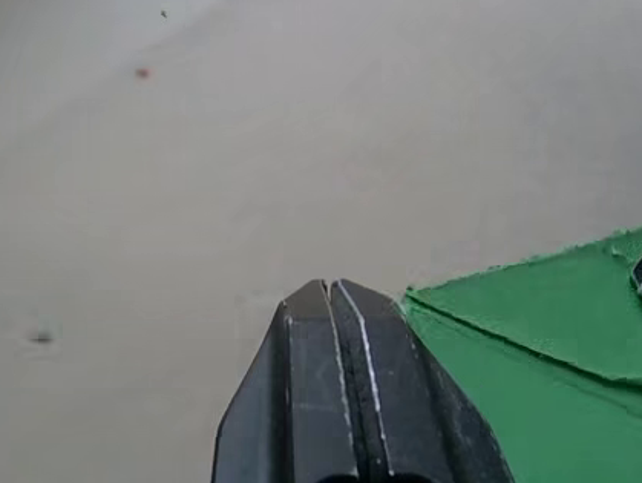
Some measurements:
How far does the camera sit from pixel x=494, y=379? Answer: Maybe 11.7 centimetres.
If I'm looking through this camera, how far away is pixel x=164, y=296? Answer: 12.1 centimetres, roughly.
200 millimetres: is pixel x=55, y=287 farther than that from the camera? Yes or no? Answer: No.
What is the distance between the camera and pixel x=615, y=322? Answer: That's 13.0 centimetres.
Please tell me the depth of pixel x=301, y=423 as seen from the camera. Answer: It's about 6.0 centimetres away.
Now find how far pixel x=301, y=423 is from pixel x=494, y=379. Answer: 6.7 centimetres
